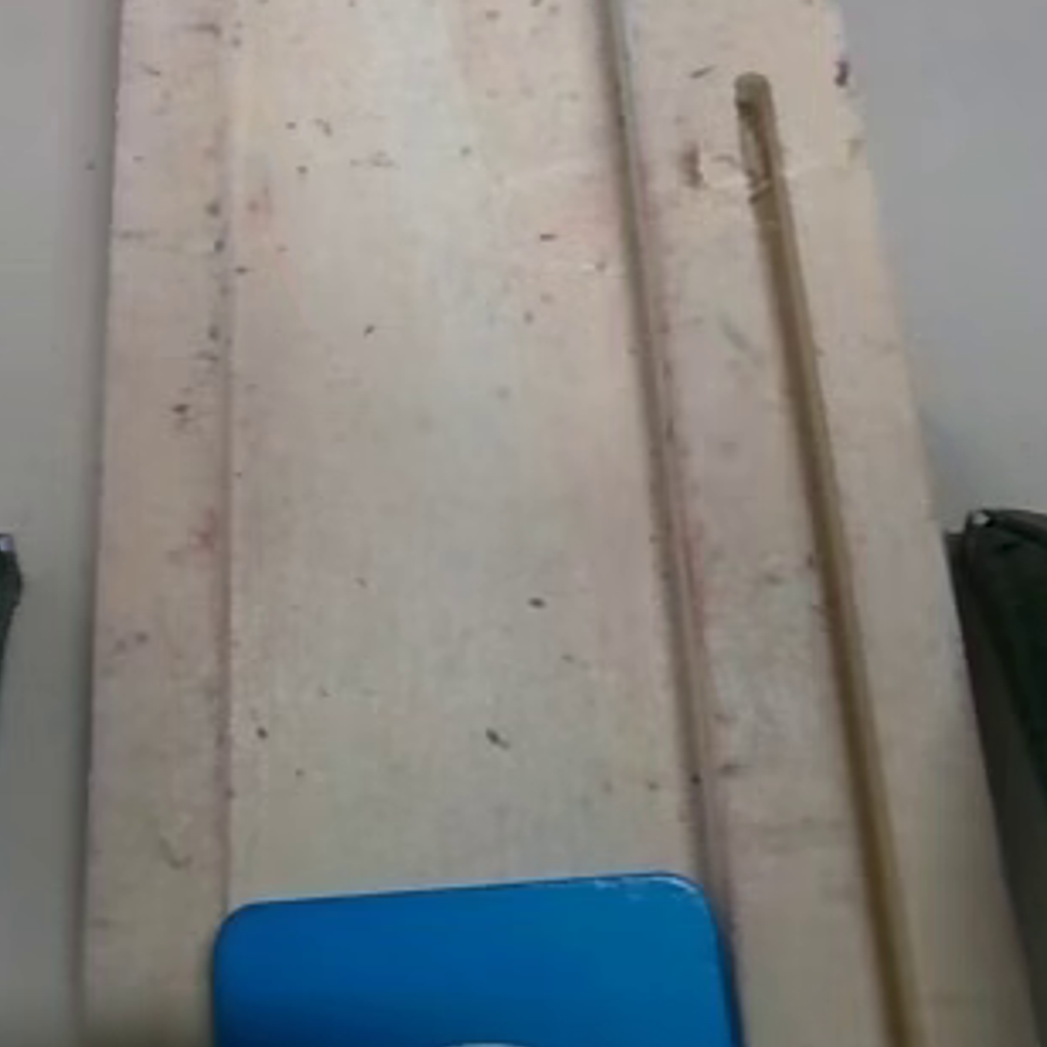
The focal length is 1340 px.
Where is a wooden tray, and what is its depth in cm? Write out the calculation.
Pixel: (525, 555)
Edges: (100, 555), (939, 555)
Size in the image = 939 - 100 = 839 px
Physical size ~ 5.9 cm
Depth = focal length * physical size / size in the image = 1340 * 5.9 / 839 = 9.4 cm
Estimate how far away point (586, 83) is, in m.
0.112
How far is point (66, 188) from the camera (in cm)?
11.2
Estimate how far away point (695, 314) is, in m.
0.100
